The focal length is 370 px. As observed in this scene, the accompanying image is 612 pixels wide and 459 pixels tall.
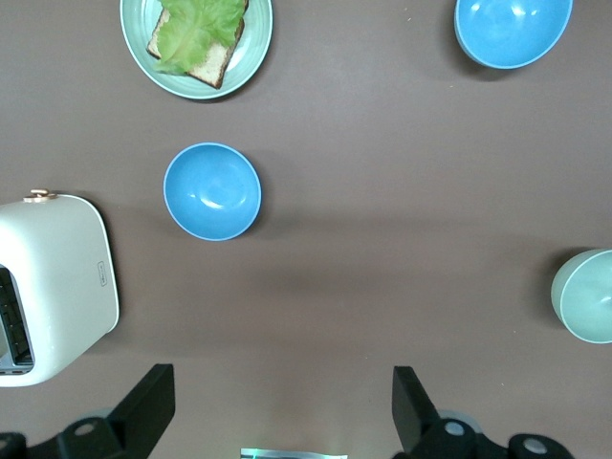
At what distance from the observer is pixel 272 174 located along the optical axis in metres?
0.550

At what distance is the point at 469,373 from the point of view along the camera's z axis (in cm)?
61.7

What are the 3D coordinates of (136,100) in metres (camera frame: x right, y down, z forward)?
(-0.249, -0.191, 0.531)

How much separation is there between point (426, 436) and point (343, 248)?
472 mm

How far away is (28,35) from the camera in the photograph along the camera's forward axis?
515 millimetres

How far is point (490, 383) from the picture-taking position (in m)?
0.620

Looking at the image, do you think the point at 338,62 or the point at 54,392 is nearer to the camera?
the point at 338,62

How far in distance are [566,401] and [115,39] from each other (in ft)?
2.971

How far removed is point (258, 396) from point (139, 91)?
52.5cm

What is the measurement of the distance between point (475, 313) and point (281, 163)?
1.269ft

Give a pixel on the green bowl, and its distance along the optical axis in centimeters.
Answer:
[585,295], 56.0 centimeters

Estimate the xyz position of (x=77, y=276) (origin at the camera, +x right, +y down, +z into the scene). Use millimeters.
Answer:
(-312, 58, 497)

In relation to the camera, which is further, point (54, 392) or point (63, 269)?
point (54, 392)

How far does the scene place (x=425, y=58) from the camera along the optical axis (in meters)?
0.503

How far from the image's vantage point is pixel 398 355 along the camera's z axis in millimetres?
613

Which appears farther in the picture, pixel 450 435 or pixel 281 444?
pixel 281 444

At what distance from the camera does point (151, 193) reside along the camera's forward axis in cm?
56.3

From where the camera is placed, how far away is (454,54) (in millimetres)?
501
